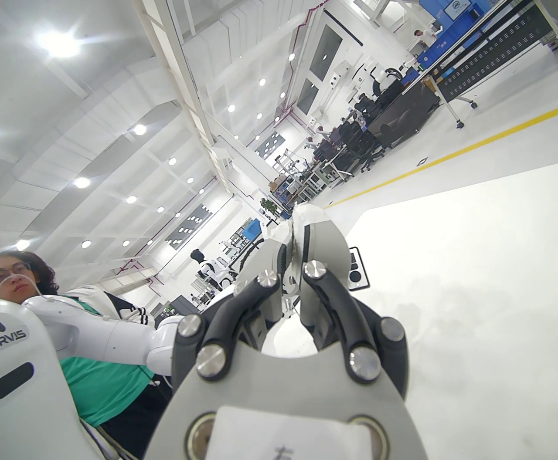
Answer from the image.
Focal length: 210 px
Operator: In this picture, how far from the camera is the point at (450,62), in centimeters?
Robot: Approximately 195.5 centimeters.
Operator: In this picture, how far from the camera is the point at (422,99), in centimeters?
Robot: Approximately 371.6 centimeters.
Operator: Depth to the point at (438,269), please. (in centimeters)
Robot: Approximately 36.0 centimeters.
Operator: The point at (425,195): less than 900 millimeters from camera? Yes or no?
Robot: No.
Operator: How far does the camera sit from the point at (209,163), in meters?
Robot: Approximately 6.531 meters.
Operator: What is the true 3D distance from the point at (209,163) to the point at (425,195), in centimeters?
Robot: Approximately 600.8 centimeters.
